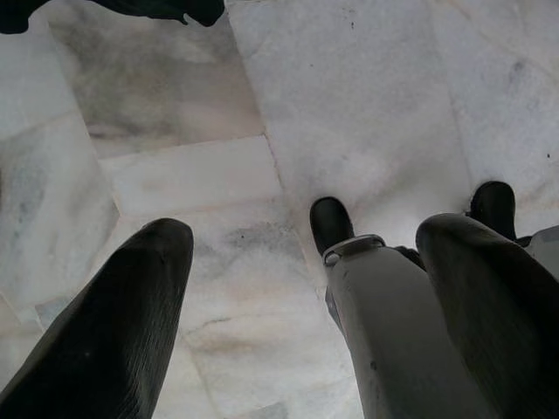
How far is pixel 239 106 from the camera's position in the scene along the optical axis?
61.3 centimetres

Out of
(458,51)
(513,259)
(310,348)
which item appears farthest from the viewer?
(310,348)

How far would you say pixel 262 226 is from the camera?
63.5cm

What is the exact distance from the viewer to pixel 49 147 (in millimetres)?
652

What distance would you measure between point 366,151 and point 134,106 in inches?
16.43

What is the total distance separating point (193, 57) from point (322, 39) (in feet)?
0.730

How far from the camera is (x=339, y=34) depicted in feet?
1.945

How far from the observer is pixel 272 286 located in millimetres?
648

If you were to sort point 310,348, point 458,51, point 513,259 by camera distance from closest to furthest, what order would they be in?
point 513,259
point 458,51
point 310,348

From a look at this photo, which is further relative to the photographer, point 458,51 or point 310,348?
point 310,348

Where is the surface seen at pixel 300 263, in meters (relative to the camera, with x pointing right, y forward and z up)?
(0.030, 0.639, -0.095)

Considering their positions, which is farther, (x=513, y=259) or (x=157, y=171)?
(x=157, y=171)

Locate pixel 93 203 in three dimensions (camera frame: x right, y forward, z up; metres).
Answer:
(-0.354, 0.658, 0.012)

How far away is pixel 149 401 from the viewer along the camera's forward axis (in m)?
0.072

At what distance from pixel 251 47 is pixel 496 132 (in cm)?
44.0

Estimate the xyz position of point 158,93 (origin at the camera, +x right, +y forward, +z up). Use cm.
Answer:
(-21.9, 62.1, 20.5)

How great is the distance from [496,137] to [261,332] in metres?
0.538

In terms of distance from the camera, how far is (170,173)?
2.083 feet

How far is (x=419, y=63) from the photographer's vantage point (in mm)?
593

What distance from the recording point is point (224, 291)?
0.656 meters

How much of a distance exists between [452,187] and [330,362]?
385 mm

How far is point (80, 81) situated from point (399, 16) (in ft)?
1.857
